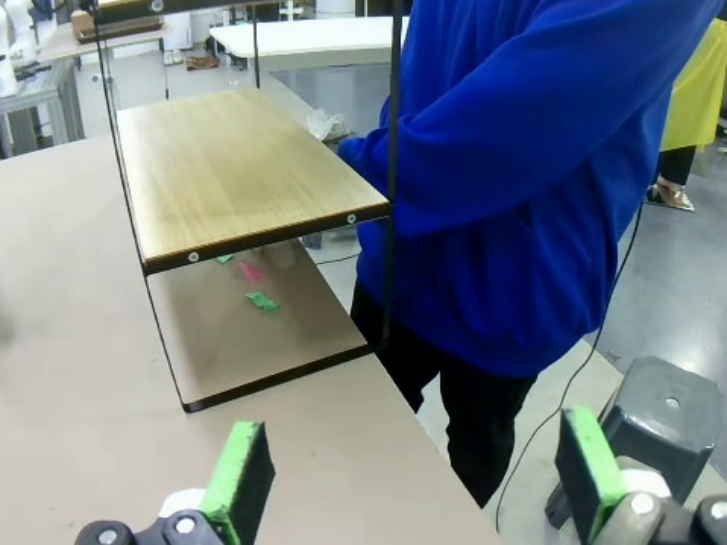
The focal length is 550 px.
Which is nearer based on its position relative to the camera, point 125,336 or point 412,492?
point 412,492

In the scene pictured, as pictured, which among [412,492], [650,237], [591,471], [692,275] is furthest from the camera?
[650,237]

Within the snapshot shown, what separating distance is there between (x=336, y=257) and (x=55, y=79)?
58.35 inches

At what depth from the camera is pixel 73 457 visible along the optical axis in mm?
414

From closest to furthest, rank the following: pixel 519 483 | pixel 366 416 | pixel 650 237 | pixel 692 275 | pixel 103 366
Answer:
pixel 366 416 → pixel 103 366 → pixel 519 483 → pixel 692 275 → pixel 650 237

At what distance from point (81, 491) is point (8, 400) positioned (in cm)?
15.4

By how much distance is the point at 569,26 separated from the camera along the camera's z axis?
349 millimetres

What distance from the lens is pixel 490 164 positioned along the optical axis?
427mm

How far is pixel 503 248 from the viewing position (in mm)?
537

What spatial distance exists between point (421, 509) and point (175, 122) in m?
0.508

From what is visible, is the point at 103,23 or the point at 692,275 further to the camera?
the point at 692,275

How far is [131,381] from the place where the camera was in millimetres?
493

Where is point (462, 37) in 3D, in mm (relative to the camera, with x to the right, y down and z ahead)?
(94, -229, 491)

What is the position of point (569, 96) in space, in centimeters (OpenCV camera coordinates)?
(15.3, -13.2, 37.4)

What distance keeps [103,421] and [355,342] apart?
0.258 m

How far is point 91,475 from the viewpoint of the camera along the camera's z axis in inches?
15.75

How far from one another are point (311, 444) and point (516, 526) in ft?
3.342

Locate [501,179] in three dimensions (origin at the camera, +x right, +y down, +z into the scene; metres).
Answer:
(0.113, -0.076, 0.436)

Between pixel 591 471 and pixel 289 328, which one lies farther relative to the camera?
pixel 289 328

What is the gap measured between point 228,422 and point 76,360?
19.3 centimetres

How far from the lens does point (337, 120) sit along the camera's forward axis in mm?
2257

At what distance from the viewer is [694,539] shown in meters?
0.083

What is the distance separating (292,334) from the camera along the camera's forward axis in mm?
557
